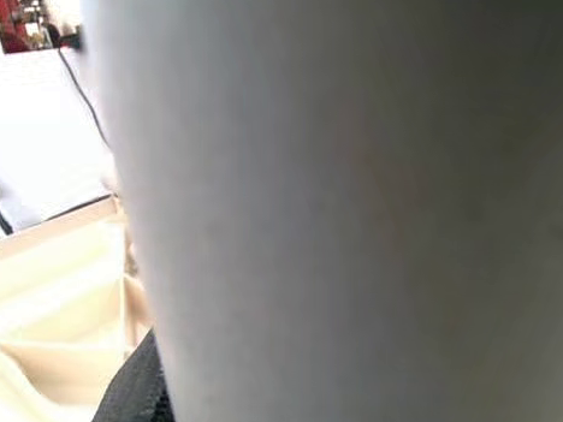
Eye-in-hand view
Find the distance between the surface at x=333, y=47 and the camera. Roughly 4.4 centimeters
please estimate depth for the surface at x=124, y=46 Roughly 5.1 centimeters
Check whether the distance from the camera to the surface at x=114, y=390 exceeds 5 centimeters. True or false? True
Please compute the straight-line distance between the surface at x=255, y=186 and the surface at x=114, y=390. Roughly 4.0 centimeters
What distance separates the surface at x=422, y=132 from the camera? Roughly 4.4 centimeters
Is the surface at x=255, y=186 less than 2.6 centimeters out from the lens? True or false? False
